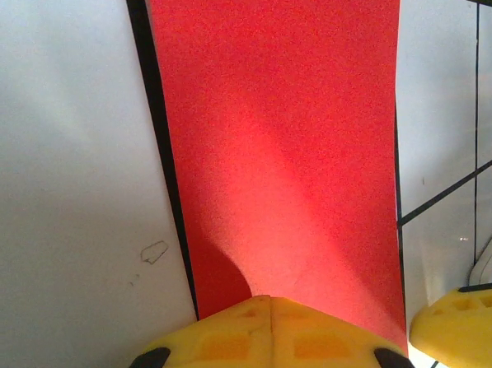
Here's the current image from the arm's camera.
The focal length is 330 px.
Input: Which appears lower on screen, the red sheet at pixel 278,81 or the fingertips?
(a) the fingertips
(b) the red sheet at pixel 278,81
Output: a
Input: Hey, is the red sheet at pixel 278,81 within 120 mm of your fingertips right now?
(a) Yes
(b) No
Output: a
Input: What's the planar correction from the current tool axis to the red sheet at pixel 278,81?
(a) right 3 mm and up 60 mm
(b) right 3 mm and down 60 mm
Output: a
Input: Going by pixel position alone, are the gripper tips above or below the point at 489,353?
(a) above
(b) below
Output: a
